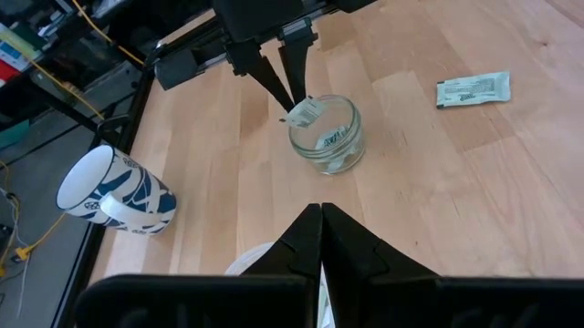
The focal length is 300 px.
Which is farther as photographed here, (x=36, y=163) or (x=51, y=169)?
(x=36, y=163)

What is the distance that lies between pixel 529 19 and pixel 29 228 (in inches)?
135.92

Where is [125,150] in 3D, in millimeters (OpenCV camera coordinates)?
(-310, -30, 537)

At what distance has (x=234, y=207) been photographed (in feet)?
1.142

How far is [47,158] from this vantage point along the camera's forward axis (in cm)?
318.2

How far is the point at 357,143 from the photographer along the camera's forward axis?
0.924ft

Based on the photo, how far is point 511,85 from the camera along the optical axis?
27.2 centimetres

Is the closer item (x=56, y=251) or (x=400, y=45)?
(x=400, y=45)

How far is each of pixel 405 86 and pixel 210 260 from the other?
289mm

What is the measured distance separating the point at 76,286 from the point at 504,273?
0.477 meters

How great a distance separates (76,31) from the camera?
5.964ft

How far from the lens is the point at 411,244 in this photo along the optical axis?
23.9cm

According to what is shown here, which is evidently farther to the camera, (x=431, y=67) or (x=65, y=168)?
(x=65, y=168)

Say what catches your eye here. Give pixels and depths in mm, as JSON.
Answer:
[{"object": "Stevia packet", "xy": [306, 111], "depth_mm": 269}, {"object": "blue-and-white mug", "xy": [118, 190], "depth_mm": 314}]

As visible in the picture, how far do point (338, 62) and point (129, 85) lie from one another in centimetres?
333.2

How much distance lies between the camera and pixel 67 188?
0.331 metres

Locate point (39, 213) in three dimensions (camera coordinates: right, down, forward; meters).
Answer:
(-2.269, 0.413, 2.599)

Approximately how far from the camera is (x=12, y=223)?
8.987ft
